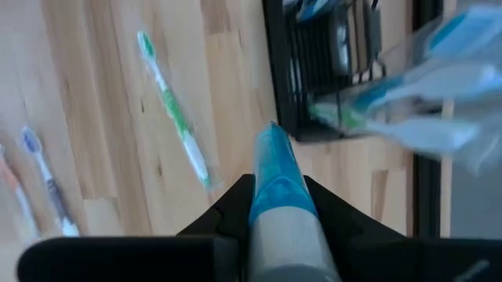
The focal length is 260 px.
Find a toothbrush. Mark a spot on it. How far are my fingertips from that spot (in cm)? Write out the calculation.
Where the fingertips would meet: pixel (275, 185), depth ≈ 10.9 cm
Toothbrush: pixel (171, 106), depth ≈ 29.1 cm
Forward = object depth − fingertip depth = 29.1 − 10.9 = 18.2 cm
Right of the fingertips ≈ -10.2 cm
Down from the fingertips ≈ -5.9 cm
Total distance = √(forward² + right² + down²) = √(18.2² + (-10.2)² + (-5.9)²) = 21.7 cm
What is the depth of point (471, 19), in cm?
10.3
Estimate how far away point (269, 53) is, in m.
0.282
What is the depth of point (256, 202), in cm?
7.5
